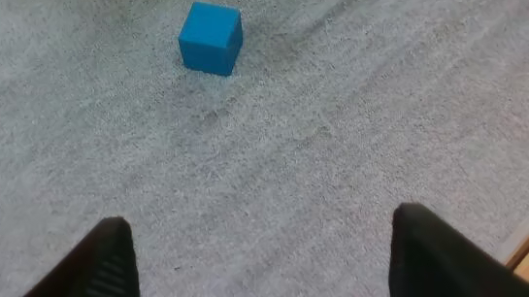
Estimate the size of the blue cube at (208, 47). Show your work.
Physical size ≈ 5.5 cm
Edge pixels: (203, 72), (217, 5)
Size in pixels = √((217 - 203)² + (72 - 5)²) = 68 px
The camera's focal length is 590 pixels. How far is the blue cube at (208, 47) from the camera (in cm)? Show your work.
Depth = focal length · physical size / size in pixels = 590 · 5.5 / 68 = 47.7 cm
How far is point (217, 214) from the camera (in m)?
0.412
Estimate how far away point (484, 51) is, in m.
0.470
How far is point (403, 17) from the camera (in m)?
0.496
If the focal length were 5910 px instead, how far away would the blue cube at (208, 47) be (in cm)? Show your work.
Depth = focal length · physical size / size in pixels = 5910 · 5.5 / 68 = 478.0 cm
